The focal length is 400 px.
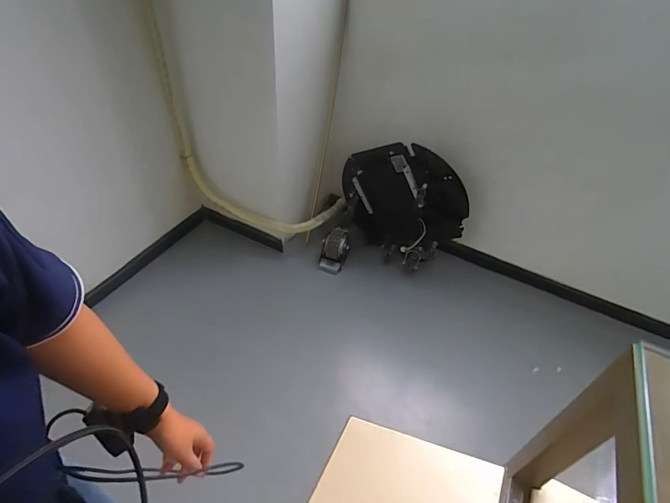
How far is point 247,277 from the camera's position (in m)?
1.900

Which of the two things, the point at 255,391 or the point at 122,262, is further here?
the point at 122,262

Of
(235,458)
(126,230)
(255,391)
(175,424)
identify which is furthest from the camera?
(126,230)

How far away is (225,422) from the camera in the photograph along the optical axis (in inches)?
56.06

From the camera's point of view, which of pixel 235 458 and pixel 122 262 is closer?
pixel 235 458

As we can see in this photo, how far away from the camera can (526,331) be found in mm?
1644

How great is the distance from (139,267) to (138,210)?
275 mm

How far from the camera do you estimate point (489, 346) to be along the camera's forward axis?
1.609 metres

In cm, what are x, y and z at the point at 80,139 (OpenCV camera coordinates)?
(-114.1, -50.5, 177.5)

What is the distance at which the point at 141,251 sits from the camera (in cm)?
193.2

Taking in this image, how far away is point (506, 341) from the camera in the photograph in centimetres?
162.1

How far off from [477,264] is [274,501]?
127.3 cm

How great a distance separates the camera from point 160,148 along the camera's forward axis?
1776 millimetres

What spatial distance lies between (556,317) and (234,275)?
4.741 ft

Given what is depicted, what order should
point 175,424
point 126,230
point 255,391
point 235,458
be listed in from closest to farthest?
point 175,424
point 235,458
point 255,391
point 126,230

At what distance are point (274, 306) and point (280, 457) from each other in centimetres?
66.1

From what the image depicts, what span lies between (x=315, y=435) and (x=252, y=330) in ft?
1.812

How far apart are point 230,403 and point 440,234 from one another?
3.599ft

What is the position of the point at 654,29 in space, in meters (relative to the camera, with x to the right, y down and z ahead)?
(0.929, -0.646, 1.150)

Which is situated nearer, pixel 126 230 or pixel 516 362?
pixel 516 362

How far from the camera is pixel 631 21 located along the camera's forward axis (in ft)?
3.732

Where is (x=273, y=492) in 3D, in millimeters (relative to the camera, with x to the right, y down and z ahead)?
(-197, 766, 1258)

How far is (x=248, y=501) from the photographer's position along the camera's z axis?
1.232 m
